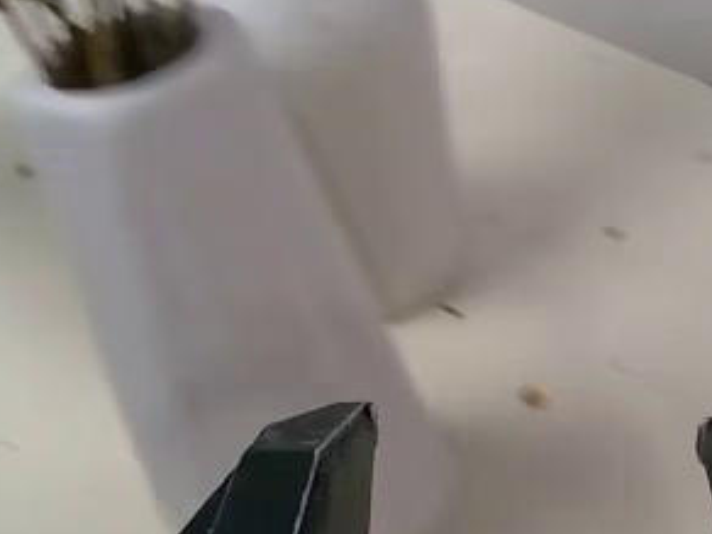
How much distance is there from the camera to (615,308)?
1.044 ft

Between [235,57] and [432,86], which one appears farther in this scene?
[432,86]

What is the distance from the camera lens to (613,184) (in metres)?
0.37

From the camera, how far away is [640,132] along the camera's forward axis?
39.6 centimetres

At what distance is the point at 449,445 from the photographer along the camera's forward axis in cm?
28.5

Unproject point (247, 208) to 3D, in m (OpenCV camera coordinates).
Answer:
(-0.021, -0.011, 0.194)

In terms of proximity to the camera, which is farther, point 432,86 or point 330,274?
point 432,86

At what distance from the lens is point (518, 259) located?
345 millimetres

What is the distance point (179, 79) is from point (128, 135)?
0.01 meters

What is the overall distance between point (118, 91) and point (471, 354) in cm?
16.4

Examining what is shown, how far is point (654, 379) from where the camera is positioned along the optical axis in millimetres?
291

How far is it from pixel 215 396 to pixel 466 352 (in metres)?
0.13

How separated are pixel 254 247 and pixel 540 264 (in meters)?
0.17

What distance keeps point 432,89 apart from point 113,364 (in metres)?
0.14

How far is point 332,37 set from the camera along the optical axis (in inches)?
10.85

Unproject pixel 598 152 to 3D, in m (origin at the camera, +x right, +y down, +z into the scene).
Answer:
(0.099, -0.047, 0.389)

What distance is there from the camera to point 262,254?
0.20 meters

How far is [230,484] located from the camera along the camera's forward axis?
0.08 m

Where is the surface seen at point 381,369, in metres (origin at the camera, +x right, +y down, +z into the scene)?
(0.006, 0.025, 0.231)
